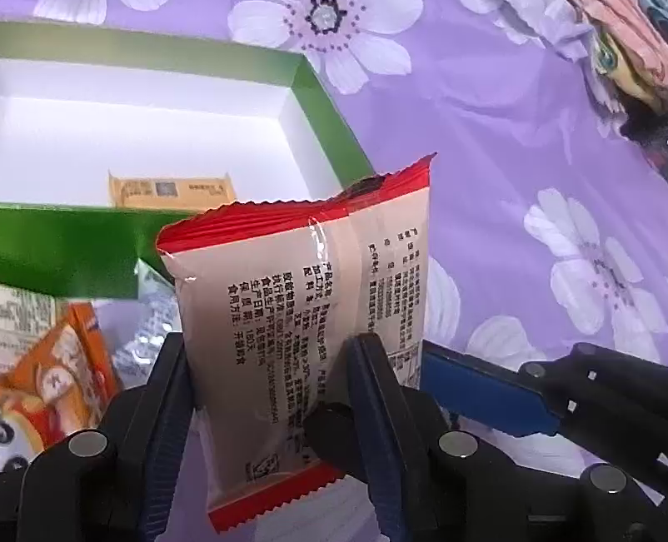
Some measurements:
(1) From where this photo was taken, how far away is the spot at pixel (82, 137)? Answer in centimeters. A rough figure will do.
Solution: Approx. 34 centimeters.
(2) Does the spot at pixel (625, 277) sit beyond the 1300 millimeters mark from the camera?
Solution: No.
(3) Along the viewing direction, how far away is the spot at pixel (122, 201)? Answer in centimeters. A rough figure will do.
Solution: Approx. 28 centimeters.
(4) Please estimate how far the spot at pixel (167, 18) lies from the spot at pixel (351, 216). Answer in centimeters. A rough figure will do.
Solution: Approx. 53 centimeters.
